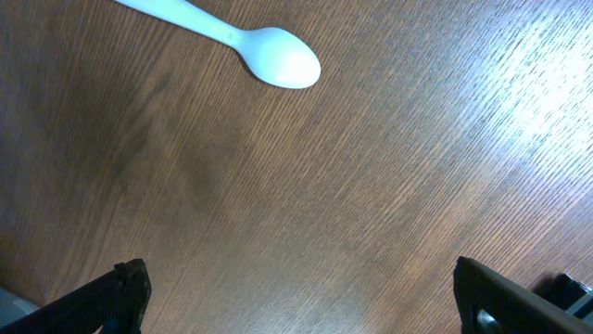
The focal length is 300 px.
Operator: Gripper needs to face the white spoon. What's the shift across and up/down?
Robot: 0.9 cm left; 5.3 cm up
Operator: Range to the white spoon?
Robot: approx. 18.9 cm
